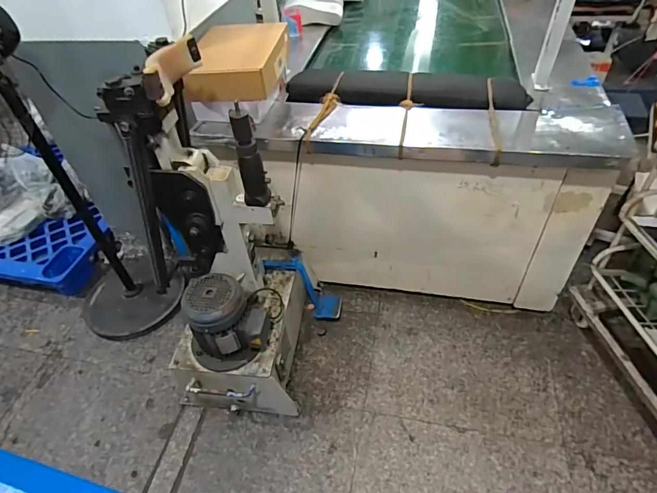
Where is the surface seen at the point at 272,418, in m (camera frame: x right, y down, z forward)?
(-0.177, 0.544, 1.324)

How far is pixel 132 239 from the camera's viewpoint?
5.861 feet

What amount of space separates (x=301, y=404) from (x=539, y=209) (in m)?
0.944

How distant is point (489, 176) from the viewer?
1.172 m

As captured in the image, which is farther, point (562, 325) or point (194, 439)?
point (562, 325)

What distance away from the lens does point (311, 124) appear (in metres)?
1.218

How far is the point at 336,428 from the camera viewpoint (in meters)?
1.296

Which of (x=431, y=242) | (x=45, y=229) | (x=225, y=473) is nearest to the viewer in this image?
(x=225, y=473)

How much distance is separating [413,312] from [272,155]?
0.776 meters

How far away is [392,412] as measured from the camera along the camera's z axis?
1.320 m

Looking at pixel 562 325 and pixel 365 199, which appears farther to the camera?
pixel 562 325

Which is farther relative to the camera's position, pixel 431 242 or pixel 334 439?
pixel 431 242

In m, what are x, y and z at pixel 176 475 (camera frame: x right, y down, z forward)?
(-0.448, 0.673, 1.227)

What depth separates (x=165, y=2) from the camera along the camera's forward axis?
110.2 cm

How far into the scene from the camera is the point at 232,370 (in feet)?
3.906

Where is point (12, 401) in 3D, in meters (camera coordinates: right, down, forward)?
(-1.056, 0.517, 1.394)

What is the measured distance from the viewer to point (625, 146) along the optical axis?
1059 mm

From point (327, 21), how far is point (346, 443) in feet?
5.342

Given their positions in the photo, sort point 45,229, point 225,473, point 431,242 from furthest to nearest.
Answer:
point 45,229, point 431,242, point 225,473

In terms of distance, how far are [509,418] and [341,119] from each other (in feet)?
3.417

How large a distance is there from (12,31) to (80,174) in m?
0.618

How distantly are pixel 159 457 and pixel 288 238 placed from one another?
79.8 cm

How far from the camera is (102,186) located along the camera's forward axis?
5.412ft
